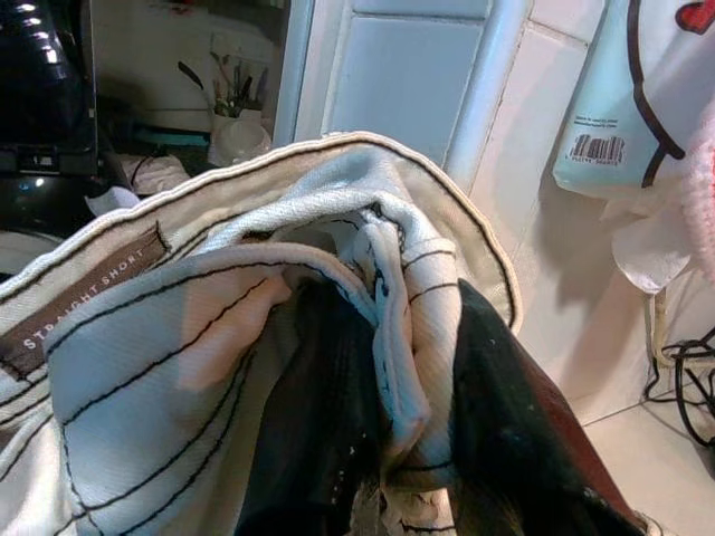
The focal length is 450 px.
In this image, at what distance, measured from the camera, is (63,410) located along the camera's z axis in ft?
0.237

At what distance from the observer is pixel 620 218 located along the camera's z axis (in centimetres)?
27.7

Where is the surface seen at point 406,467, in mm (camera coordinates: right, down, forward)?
(7, 29, 63)

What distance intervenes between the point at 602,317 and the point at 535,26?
287 millimetres

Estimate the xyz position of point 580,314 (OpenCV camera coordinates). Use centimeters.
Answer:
(19.3, 4.5, 39.1)

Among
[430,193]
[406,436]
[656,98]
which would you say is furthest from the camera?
[656,98]

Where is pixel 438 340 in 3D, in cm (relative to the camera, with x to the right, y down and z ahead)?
(1.1, 1.1, 6.4)

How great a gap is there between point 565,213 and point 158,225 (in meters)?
0.290

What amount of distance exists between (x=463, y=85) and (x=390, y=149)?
0.565 ft

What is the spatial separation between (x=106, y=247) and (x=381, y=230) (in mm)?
54

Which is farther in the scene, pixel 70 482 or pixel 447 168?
pixel 447 168

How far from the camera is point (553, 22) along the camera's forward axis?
9.18 inches

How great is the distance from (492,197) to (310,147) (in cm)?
19.7

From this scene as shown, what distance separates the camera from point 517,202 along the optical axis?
0.285 meters

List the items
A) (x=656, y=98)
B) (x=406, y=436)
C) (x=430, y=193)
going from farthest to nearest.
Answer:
(x=656, y=98) > (x=430, y=193) > (x=406, y=436)

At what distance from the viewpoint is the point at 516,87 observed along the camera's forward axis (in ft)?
0.792

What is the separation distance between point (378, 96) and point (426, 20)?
55 mm

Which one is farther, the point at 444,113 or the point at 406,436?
the point at 444,113

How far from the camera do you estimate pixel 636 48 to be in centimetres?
23.8

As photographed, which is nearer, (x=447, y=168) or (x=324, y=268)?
(x=324, y=268)

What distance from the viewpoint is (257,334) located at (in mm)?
81

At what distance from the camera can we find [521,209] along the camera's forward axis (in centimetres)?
28.9

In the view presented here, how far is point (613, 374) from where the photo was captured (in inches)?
19.33
